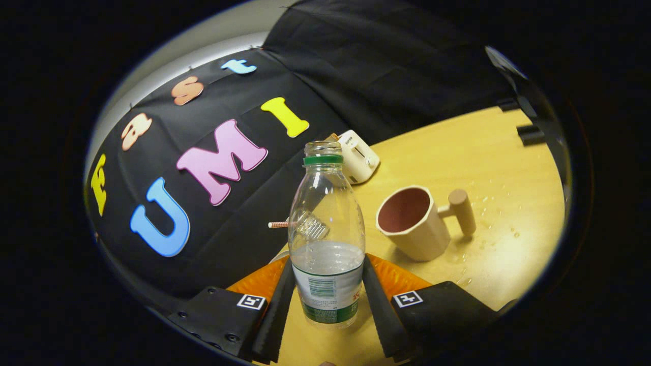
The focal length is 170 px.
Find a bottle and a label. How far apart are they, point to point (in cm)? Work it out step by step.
Bottle: pixel (326, 229), depth: about 10.5 cm
Label: pixel (328, 297), depth: about 10.1 cm
Offset in the image plane: about 6.4 cm
Depth offset = 10.5 - 10.1 = 0.4 cm
Total distance = sqrt(offset in the image plane^2 + depth offset^2) = sqrt(6.4^2 + 0.4^2) = 6.4 cm
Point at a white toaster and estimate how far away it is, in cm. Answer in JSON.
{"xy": [358, 155], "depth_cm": 47.8}
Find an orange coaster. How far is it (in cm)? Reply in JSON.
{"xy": [260, 282], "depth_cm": 9.0}
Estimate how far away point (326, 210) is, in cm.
10.7
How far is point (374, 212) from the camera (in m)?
0.385
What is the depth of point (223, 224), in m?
0.525
